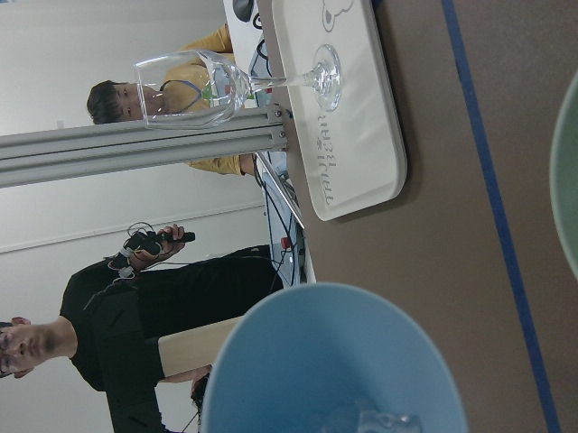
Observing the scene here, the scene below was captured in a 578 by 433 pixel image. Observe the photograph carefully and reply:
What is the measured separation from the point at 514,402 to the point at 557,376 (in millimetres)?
50

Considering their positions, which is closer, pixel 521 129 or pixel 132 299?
pixel 521 129

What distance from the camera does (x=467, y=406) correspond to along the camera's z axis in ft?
1.07

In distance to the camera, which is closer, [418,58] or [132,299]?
[418,58]

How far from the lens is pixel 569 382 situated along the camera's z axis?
230 millimetres

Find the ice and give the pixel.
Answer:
(372, 419)

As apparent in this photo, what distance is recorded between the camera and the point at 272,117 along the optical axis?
0.62 m

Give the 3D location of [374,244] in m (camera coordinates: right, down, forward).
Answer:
(0.086, 0.025, 0.426)

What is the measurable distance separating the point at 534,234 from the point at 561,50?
97 millimetres

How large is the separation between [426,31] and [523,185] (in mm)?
129

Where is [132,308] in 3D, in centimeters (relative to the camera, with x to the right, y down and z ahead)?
(-41.7, 23.7, 111.5)

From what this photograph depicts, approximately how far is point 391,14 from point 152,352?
1.04 metres

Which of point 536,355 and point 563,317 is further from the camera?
point 536,355

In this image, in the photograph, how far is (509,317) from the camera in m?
0.27

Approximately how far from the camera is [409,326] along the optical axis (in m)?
0.18

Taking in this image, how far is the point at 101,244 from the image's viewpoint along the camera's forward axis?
7.272ft

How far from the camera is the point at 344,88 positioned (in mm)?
419

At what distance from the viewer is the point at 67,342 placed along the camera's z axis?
1471 millimetres
